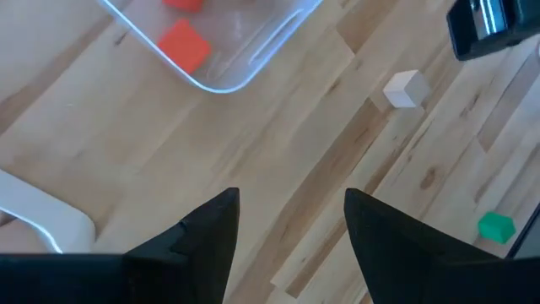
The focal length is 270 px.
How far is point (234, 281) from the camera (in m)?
0.28
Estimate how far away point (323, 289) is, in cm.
32.6
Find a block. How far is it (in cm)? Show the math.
Location: (407, 89)
Opposite edges: (393, 76), (420, 103)
Size in the image = √((420 - 393)² + (103 - 76)²) = 38 px
True size ≈ 4.3 cm
Distance = focal length × true size / size in the image = 270 × 4.3 / 38 = 30.6 cm
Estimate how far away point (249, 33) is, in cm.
25.2
